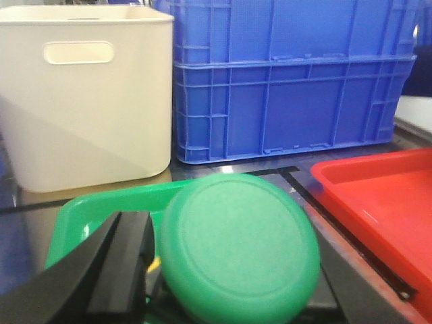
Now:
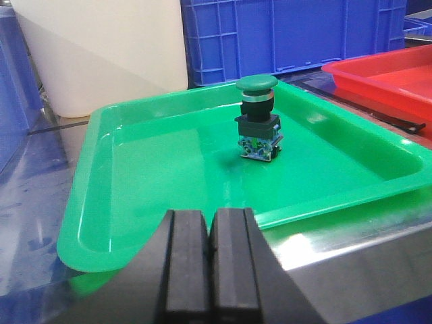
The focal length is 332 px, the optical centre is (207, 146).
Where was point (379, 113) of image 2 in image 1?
[367, 251]
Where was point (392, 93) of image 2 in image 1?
[383, 240]
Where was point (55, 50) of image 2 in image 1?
[26, 127]
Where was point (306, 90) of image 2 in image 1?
[292, 190]
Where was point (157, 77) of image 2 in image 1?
[138, 158]
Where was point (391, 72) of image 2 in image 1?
[379, 177]
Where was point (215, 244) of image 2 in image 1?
on the gripper
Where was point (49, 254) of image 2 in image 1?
out of view
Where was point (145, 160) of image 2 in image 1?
hidden
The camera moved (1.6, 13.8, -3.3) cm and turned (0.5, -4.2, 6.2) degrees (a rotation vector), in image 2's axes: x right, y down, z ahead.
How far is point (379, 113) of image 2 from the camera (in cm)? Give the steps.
Match in image 1: (367, 251)
Lens distortion: small
With the camera's turn undone = (367, 251) rotated by (-0.5, 4.2, -6.2) degrees = (410, 239)
Shift in y = 239 − 113 = 126 px
Pixels from centre = 239 − 146 = 93 px
Depth = (focal length × move down − pixels from centre × move ahead) ÷ shift = (332 × 13.8 − 93 × (-3.3)) ÷ 126 = (4581.6 − (-306.9)) ÷ 126 = 4888.5 ÷ 126 = 38.8 cm
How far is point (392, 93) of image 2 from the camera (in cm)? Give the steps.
Match in image 1: (383, 240)
Lens distortion: small
With the camera's turn undone = (383, 240) rotated by (-0.5, 4.2, -6.2) degrees = (426, 226)
Shift in y = 226 − 93 = 133 px
Pixels from centre = 226 − 146 = 80 px
Depth = (focal length × move down − pixels from centre × move ahead) ÷ shift = (332 × 13.8 − 80 × (-3.3)) ÷ 133 = (4581.6 − (-264)) ÷ 133 = 4845.6 ÷ 133 = 36.4 cm
